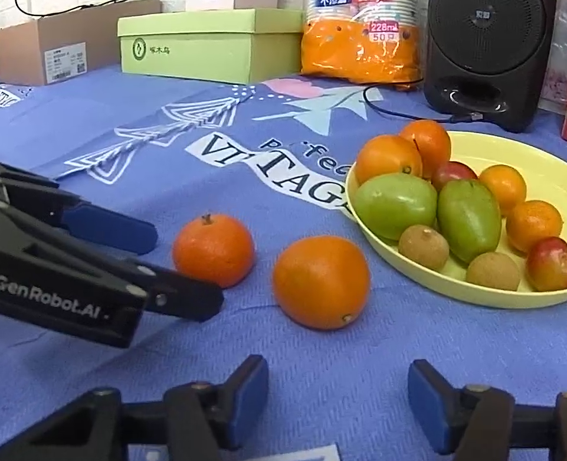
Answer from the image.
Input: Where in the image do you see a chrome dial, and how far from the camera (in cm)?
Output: I can't find the chrome dial in this picture.
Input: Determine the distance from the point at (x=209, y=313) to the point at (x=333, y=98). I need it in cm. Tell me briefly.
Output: It comes to 32.7 centimetres.
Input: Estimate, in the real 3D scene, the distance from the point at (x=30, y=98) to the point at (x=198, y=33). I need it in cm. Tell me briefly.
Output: Looks like 29.3 centimetres.
